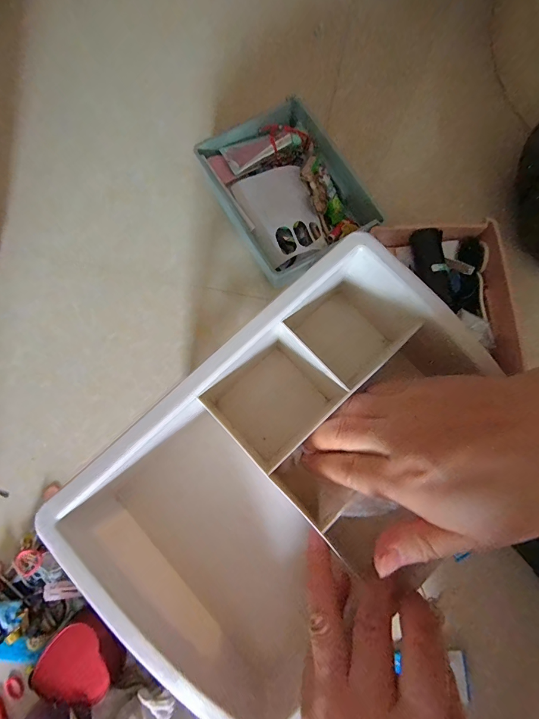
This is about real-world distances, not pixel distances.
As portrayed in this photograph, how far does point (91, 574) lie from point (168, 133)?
679 millimetres

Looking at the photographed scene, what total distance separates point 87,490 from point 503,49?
97.5 centimetres

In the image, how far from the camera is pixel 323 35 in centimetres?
80.6

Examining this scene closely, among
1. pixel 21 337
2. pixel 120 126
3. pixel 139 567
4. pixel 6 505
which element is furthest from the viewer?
pixel 120 126

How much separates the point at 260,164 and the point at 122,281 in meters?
0.29

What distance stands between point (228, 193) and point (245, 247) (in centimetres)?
8.2

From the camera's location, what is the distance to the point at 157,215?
57.6cm

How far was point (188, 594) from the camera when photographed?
24.5 cm

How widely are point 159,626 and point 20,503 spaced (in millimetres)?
406

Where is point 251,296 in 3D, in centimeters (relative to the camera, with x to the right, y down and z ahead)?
(-2.9, -10.0, 54.9)

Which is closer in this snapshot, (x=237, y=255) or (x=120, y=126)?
(x=237, y=255)

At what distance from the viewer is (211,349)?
0.53 metres

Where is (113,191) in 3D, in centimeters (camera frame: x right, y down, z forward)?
(-26.4, -28.5, 58.5)

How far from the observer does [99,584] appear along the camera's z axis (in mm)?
189

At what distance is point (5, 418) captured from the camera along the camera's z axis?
515mm

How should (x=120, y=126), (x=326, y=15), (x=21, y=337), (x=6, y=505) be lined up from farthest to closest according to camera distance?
1. (x=326, y=15)
2. (x=120, y=126)
3. (x=21, y=337)
4. (x=6, y=505)

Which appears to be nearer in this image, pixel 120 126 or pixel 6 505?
pixel 6 505

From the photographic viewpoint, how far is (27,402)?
52.1cm

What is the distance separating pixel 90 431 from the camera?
0.51 metres

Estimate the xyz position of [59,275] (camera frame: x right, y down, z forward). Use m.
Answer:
(-0.341, -0.137, 0.562)

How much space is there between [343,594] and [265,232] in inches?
17.73

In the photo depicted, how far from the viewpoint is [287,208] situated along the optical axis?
1.719 ft

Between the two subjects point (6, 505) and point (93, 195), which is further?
point (93, 195)
